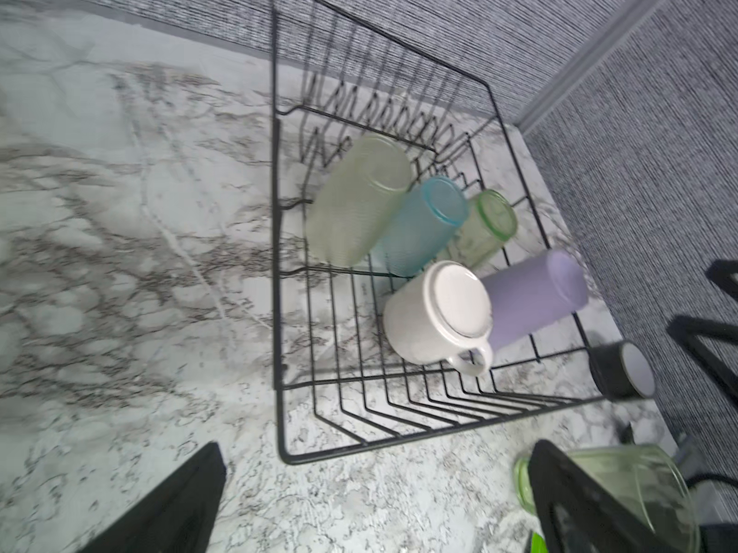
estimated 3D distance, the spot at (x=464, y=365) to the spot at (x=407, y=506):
14.1 cm
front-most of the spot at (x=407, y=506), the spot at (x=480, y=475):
the spot at (x=407, y=506)
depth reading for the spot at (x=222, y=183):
34.6 cm
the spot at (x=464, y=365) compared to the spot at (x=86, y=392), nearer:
the spot at (x=86, y=392)
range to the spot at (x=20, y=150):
27.4 cm
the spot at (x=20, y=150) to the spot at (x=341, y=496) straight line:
39.6 cm
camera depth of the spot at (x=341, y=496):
27.6 cm
